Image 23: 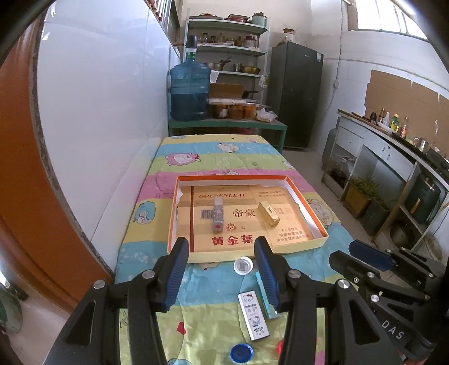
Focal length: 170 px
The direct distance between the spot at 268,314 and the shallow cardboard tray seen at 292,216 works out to two hundred thirty-three millimetres.
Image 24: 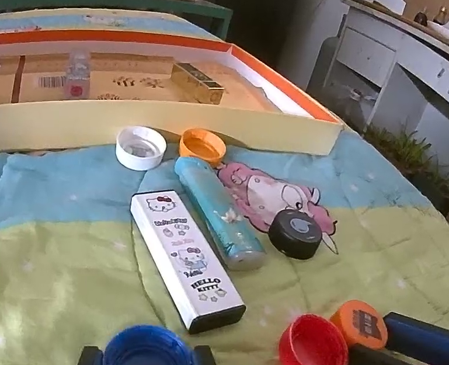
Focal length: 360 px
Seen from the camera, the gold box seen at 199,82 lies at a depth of three hundred twenty-two millimetres.
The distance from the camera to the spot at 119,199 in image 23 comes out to three hundred six millimetres.
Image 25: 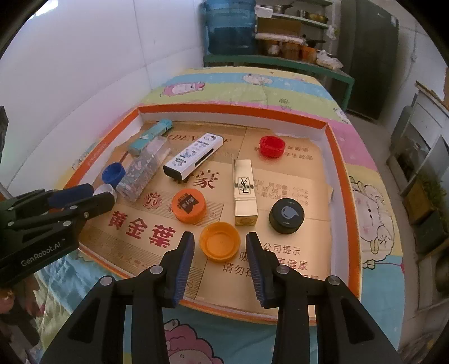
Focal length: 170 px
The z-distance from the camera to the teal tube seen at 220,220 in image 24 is one hundred seventy-nine millimetres.
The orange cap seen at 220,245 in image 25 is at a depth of one hundred twenty-nine millimetres.
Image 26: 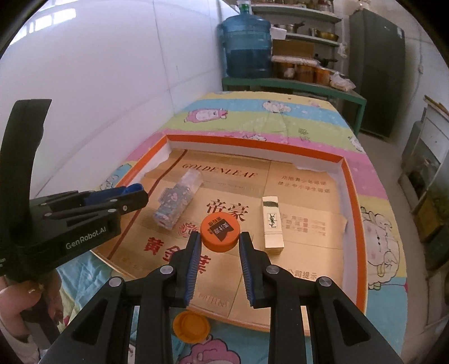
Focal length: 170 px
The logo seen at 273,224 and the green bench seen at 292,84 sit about eight hundred fifty-three millimetres from each other.
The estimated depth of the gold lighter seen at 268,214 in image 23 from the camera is three hundred fifty-one millimetres.
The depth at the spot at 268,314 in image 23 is one hundred ninety-nine millimetres.
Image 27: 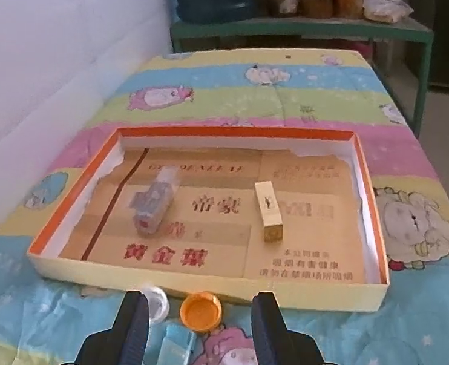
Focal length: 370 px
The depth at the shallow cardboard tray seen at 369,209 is three hundred twenty-five millimetres.
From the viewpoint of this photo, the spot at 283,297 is two hundred sixty-four millimetres away.
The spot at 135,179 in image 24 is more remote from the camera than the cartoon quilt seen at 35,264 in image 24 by seventy-two millimetres.
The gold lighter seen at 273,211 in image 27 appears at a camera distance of three hundred thirty-four millimetres.
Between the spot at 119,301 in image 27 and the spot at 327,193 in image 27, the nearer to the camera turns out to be the spot at 119,301 in image 27.
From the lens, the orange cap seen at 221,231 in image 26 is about one hundred twenty-one millimetres away.
